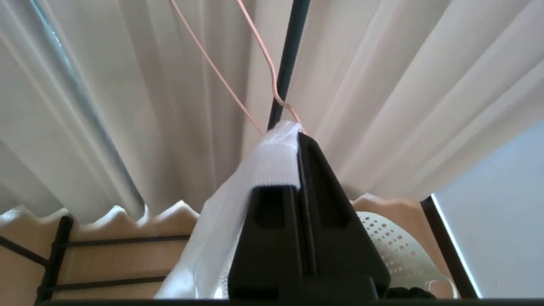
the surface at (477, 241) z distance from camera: 119 centimetres.
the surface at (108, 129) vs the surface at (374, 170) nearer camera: The surface at (108, 129).
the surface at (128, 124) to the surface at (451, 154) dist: 120 centimetres.
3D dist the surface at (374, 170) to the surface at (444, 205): 50 centimetres.
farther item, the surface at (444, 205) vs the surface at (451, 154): The surface at (444, 205).
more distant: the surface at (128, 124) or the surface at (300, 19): The surface at (128, 124).
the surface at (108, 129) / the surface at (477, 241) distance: 150 centimetres.
